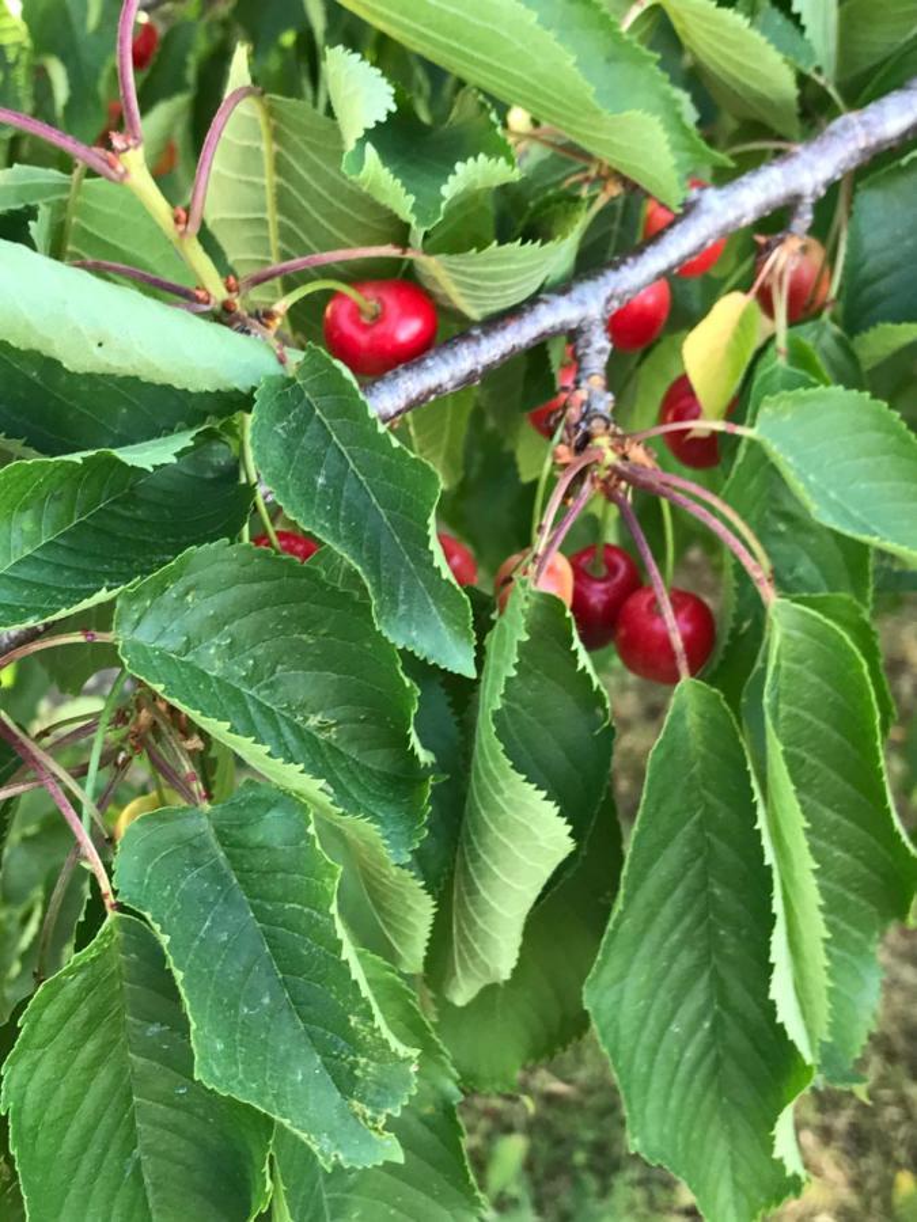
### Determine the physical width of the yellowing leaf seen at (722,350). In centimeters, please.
~1.3 centimeters

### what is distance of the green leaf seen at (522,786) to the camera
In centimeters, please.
~26.9 centimeters

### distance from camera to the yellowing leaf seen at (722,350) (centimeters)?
~33.8 centimeters

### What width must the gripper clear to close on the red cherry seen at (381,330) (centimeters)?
~2.1 centimeters

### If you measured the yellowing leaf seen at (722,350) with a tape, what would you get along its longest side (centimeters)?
~2.5 centimeters

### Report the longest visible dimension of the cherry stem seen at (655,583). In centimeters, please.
~3.6 centimeters

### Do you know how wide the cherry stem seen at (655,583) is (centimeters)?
~0.2 centimeters

